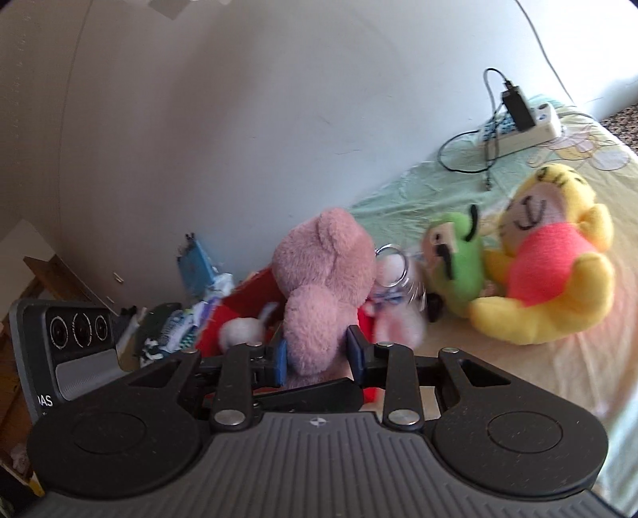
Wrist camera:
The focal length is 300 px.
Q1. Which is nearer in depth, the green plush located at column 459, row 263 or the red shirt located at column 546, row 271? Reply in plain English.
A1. The red shirt is nearer the lens.

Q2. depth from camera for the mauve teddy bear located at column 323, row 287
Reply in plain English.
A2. About 145 mm from the camera.

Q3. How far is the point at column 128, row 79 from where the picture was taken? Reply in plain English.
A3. 692 mm from the camera.

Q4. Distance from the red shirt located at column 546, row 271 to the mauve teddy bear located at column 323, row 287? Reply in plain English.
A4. My estimate is 169 mm.

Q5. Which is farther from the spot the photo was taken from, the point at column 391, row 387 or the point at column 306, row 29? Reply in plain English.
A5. The point at column 306, row 29 lies farther out.

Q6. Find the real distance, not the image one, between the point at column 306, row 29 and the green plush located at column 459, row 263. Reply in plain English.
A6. Straight line: 597 mm.

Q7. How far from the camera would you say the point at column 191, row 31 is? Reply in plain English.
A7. It's 558 mm away.

